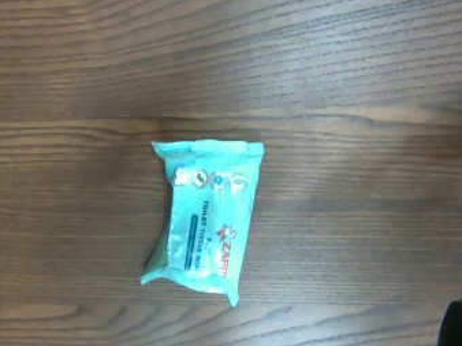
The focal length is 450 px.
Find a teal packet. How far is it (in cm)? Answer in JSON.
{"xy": [212, 167], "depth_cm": 34.3}
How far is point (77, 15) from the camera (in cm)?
34.4
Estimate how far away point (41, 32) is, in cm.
34.9
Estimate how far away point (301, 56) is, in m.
0.336
